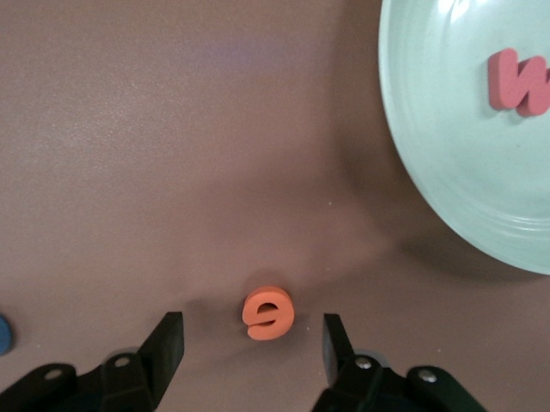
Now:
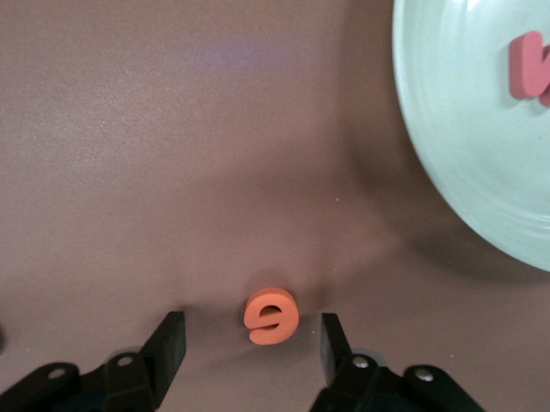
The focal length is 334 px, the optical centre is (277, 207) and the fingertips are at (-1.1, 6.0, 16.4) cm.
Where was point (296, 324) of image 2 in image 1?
[291, 320]
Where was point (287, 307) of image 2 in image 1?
[283, 305]
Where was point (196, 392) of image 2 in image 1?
[197, 387]
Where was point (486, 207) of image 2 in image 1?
[468, 210]
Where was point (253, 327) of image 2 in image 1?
[251, 323]
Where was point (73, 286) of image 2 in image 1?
[81, 285]
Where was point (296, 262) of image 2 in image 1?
[292, 262]
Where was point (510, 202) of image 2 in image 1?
[490, 206]
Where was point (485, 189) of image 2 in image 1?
[467, 193]
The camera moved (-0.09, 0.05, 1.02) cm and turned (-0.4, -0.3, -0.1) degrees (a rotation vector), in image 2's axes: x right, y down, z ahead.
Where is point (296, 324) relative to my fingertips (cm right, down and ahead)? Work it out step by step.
Match in image 1: (291, 320)
Lens distortion: small
With the camera's turn undone = (291, 320) rotated by (0.4, 0.3, 0.1) degrees = (293, 317)
Parallax in y = 317 − 324 = -7 px, too small to triangulate
Depth by eye ≈ 15.6 cm
Right of the camera = (x − centre x) × depth / focal length = (296 − 277) × 15.6 / 334 = 0.9 cm
Down from the camera = (y − centre y) × depth / focal length = (324 − 207) × 15.6 / 334 = 5.5 cm
Offset = (right, down, depth) − fingertips = (0.9, 5.5, 15.6) − (-1.1, 6.0, 16.4) = (2.0, -0.5, -0.8) cm
If I closed now, would that point be between the fingertips? yes
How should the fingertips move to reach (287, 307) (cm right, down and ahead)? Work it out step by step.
Match in image 1: (283, 305)
Lens distortion: small
With the camera's turn undone = (283, 305) rotated by (0.4, 0.3, 0.1) degrees = (285, 302)
Parallax in y = 302 − 307 = -5 px, too small to triangulate
Depth by eye ≈ 15.5 cm
Right of the camera = (x − centre x) × depth / focal length = (287 − 277) × 15.5 / 334 = 0.5 cm
Down from the camera = (y − centre y) × depth / focal length = (307 − 207) × 15.5 / 334 = 4.6 cm
Offset = (right, down, depth) − fingertips = (0.5, 4.6, 15.5) − (-1.1, 6.0, 16.4) = (1.6, -1.4, -0.9) cm
If I closed now, would that point be between the fingertips? maybe
